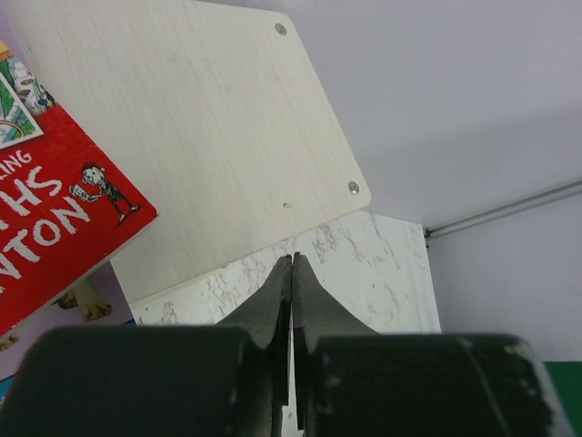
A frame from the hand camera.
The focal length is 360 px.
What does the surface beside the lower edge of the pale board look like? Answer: It is a white surface with grey, marble-like markings.
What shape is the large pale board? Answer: It looks like a flat rectangle with slightly rounded corners.
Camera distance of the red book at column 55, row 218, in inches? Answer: 4.3 inches
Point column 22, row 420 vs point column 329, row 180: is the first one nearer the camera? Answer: yes
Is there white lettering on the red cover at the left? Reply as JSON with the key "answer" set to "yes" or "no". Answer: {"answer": "yes"}
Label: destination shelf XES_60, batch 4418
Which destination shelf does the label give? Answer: The label gives the destination shelf as XES_60.
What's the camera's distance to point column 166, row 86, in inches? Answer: 9.3 inches
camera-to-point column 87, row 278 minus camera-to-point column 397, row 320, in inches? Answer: -26.8 inches
